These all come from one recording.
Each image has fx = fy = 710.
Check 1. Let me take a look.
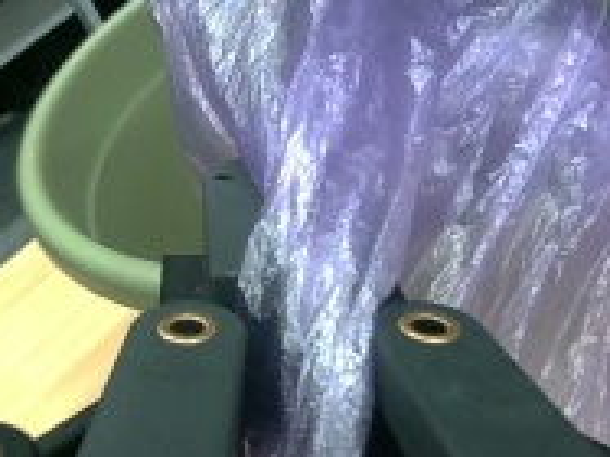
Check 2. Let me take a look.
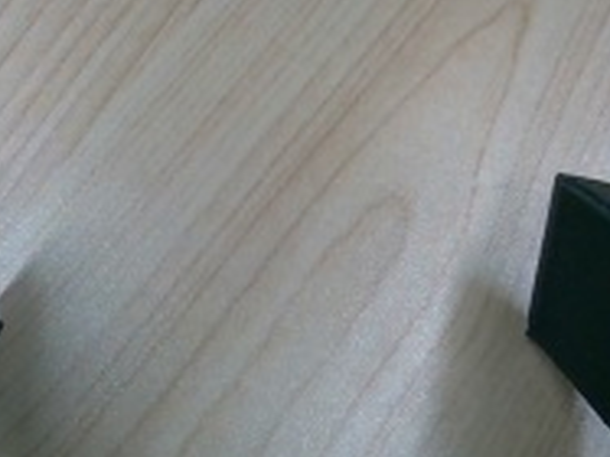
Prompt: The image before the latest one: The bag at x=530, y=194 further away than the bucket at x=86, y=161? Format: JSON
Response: {"value": false}

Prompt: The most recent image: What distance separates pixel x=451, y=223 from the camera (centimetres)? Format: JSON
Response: {"value_cm": 11.3}

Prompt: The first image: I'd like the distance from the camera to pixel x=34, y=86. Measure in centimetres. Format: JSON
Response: {"value_cm": 220.7}

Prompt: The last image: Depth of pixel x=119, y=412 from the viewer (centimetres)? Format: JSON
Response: {"value_cm": 9.4}

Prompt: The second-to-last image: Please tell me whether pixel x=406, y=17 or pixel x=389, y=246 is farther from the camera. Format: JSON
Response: {"value": "pixel x=406, y=17"}

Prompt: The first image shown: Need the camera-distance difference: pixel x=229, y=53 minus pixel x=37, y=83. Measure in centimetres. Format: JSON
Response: {"value_cm": -209.1}

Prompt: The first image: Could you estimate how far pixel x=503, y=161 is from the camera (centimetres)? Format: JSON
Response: {"value_cm": 11.9}

